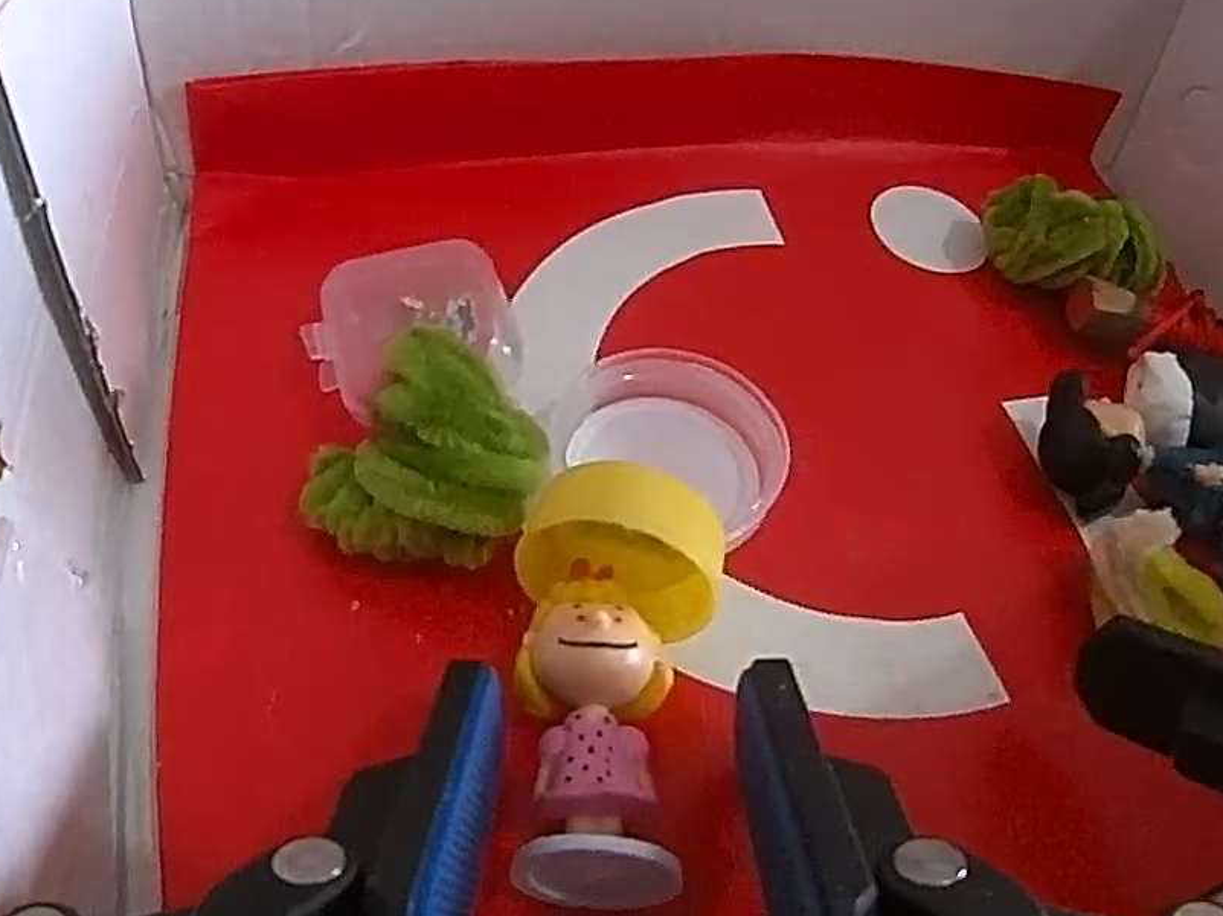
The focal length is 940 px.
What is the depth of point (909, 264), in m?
0.216
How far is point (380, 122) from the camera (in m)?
0.202
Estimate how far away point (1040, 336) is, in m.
0.207
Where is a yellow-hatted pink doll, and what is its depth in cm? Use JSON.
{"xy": [593, 669], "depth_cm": 12.4}
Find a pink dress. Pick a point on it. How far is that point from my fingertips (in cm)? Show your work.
Where the fingertips would meet: pixel (615, 693), depth ~ 13.1 cm
Pink dress: pixel (593, 765), depth ~ 11.6 cm
Forward = object depth - fingertip depth = 11.6 - 13.1 = -1.5 cm
Right of the fingertips ~ -0.3 cm
Down from the fingertips ~ 0.6 cm
Distance = sqrt(forward**2 + right**2 + down**2) = sqrt((-1.5)**2 + (-0.3)**2 + 0.6**2) = 1.6 cm
